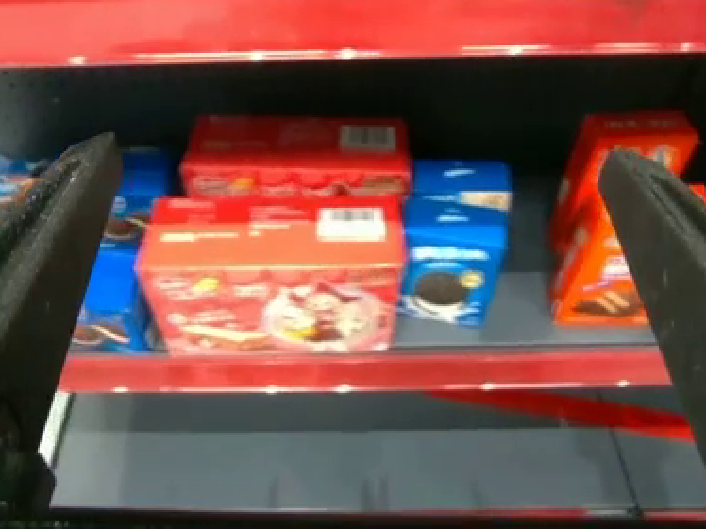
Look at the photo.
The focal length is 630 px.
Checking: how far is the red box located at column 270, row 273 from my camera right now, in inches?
About 20.8 in.
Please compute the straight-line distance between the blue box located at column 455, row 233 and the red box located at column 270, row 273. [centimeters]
About 17.4 cm.
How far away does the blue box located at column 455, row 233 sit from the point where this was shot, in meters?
About 0.569 m.
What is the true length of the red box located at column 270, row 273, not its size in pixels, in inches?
About 8.8 in.
